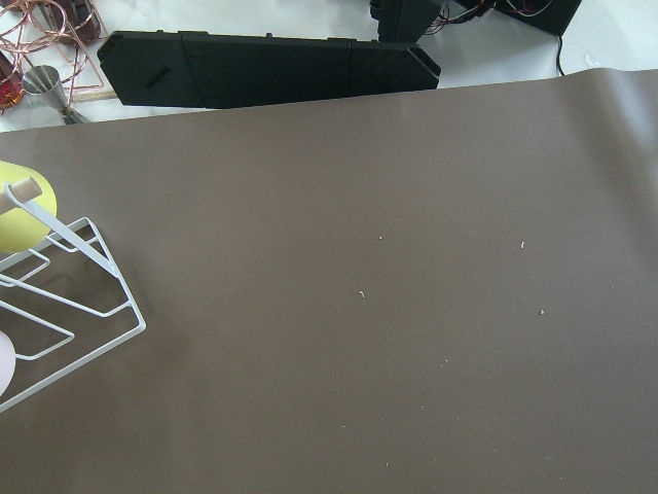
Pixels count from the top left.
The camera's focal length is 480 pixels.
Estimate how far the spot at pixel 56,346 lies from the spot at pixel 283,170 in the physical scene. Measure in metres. 0.279 m
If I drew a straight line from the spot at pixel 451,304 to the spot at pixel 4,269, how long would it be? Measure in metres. 0.442 m or so.
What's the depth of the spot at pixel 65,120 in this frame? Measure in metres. Close to 0.595 m.
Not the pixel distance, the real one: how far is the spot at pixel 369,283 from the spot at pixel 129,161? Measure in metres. 0.291 m
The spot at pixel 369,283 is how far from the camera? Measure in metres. The depth is 0.477 m.
